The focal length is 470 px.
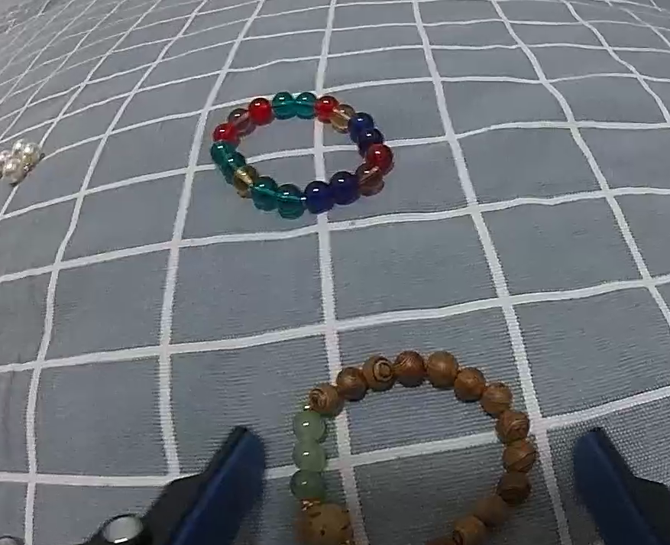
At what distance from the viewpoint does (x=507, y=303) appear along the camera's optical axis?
0.125 meters

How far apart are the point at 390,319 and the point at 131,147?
0.138 m

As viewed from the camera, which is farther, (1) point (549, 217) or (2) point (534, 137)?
(2) point (534, 137)

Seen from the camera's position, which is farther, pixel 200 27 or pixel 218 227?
pixel 200 27

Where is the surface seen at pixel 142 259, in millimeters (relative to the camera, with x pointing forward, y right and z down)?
(149, -65, -5)

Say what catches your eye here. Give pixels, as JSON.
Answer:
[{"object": "multicolour glass bead bracelet", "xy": [301, 156]}]

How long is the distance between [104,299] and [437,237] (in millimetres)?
109

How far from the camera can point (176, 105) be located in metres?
0.202

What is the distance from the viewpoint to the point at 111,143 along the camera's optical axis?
191mm

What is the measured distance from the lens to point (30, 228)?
0.547 feet

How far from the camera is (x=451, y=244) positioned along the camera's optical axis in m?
0.139

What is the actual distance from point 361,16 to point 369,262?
179mm

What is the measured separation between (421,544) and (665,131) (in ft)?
0.601

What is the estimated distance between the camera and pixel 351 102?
185mm

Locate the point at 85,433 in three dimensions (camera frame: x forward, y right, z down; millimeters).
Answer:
(117, -74, 43)

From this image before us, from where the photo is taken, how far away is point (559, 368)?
11.2 cm

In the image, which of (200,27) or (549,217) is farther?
(200,27)

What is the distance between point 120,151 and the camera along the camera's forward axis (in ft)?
0.611
